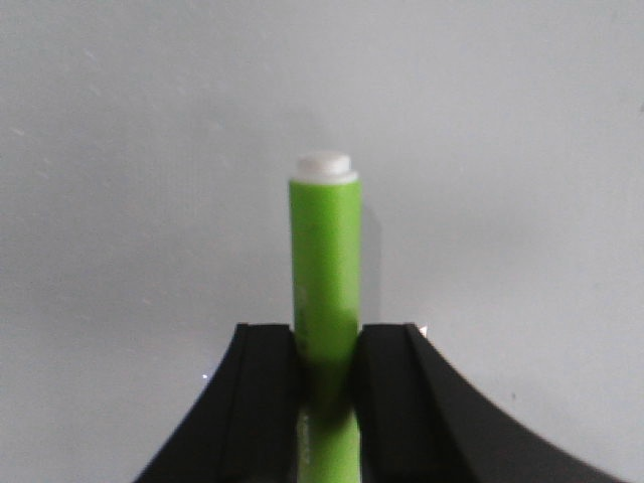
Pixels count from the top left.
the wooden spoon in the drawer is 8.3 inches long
**Based on this photo, what's the distance between point (131, 192) and the green marker at (326, 252)? Use metres.**
0.067 m

**Which sits further from the lens, point (331, 350) or point (204, 449)?**
Point (331, 350)

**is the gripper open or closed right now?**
closed around something

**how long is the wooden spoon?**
the wooden spoon is 8.3 inches long.

**Estimate the distance between the camera and the green marker at (326, 252). Use metres.**
0.094 m

**how far away is point (300, 361) from the camera in this shot
Use metres.**
0.105 m

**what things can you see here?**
a green marker-like stick, black gripper fingers, a grey surface

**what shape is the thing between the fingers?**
long and cylindrical

